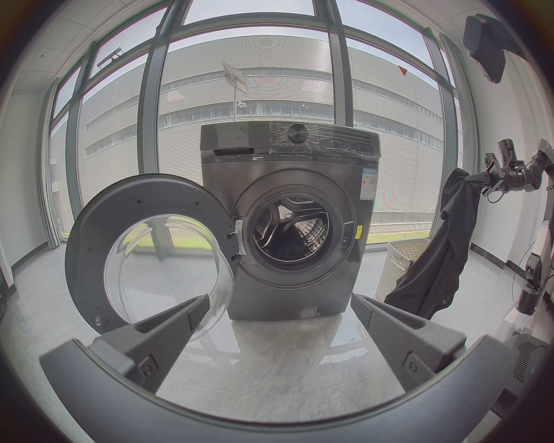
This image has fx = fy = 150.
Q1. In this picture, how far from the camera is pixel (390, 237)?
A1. About 1316 mm

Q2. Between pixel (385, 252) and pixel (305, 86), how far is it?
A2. About 1599 mm

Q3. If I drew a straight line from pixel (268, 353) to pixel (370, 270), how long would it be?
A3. About 952 mm

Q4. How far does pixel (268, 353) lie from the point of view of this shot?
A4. About 501 mm

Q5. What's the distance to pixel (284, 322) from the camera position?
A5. About 651 mm

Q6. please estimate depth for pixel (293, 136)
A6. About 392 mm

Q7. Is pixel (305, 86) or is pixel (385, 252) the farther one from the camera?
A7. Pixel (385, 252)

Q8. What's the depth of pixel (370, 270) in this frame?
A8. About 1028 mm

